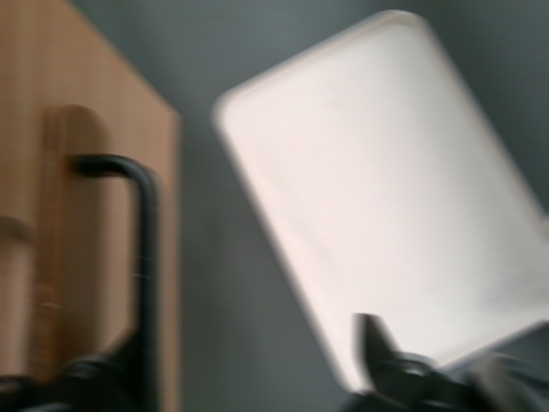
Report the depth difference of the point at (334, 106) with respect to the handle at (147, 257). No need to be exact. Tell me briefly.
by 0.26 m

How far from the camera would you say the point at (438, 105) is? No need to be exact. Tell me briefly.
Close to 0.37 m.

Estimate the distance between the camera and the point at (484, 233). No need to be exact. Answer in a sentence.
The depth is 0.35 m.

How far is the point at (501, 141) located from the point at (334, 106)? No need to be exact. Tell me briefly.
About 0.19 m.

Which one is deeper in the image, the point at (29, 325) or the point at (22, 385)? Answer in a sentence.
The point at (29, 325) sits farther back.

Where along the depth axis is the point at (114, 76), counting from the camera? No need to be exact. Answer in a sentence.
I'd say 0.19 m.

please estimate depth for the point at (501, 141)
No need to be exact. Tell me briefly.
About 0.36 m.

